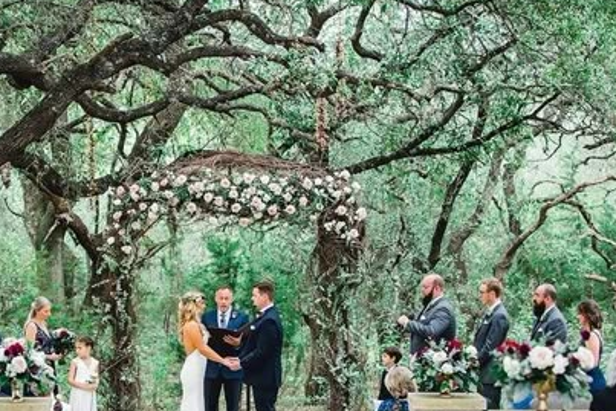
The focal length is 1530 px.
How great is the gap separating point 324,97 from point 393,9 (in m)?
3.39

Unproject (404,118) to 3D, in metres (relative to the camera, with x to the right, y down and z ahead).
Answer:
(1.14, -1.03, 18.15)

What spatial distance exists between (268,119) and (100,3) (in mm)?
3096

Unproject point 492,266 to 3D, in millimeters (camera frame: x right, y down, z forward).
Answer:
(2905, 962, 24156)

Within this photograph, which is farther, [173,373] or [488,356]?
[173,373]

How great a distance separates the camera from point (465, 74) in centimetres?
1701

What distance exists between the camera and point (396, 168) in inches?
758

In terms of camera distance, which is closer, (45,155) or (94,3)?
(94,3)

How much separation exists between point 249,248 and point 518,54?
424cm

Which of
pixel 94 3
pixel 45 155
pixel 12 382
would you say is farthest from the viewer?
pixel 45 155

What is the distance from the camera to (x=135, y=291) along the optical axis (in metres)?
17.1

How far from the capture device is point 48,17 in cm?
1501

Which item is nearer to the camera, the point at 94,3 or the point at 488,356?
the point at 488,356

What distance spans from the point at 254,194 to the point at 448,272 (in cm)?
621

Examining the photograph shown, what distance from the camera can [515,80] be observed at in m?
17.1

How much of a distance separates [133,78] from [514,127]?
15.2 ft

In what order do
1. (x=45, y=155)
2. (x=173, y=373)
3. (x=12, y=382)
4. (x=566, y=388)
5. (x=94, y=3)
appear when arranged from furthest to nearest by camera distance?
(x=173, y=373) > (x=45, y=155) > (x=94, y=3) > (x=12, y=382) > (x=566, y=388)

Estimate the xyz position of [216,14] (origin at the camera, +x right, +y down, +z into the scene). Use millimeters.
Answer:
(-860, -1791, 14284)

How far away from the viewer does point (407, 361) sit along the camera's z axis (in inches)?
664

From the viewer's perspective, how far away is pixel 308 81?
15.7 m

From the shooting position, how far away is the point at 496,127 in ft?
57.3

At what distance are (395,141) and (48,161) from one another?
13.5 ft

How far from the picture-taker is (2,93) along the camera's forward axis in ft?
58.5
